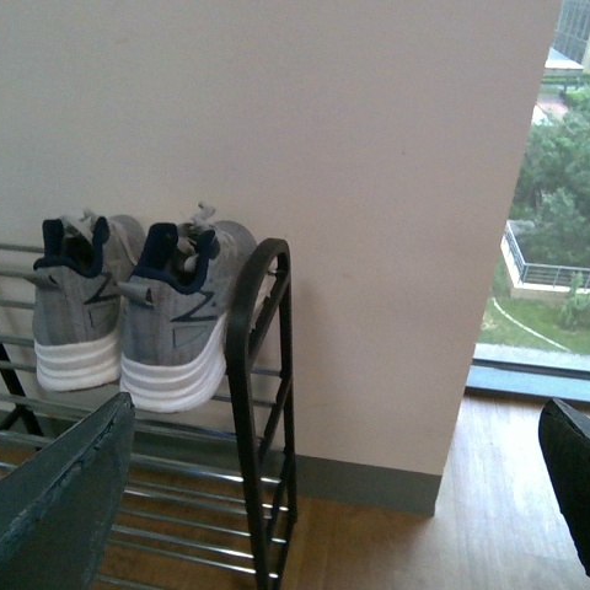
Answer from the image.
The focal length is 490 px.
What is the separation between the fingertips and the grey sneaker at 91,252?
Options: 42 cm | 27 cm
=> 42 cm
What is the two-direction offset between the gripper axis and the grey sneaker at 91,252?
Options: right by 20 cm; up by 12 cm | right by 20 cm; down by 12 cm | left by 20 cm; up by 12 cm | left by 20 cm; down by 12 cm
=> left by 20 cm; down by 12 cm
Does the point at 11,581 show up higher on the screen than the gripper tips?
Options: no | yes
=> no
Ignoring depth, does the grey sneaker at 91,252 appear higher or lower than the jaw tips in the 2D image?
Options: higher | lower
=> higher
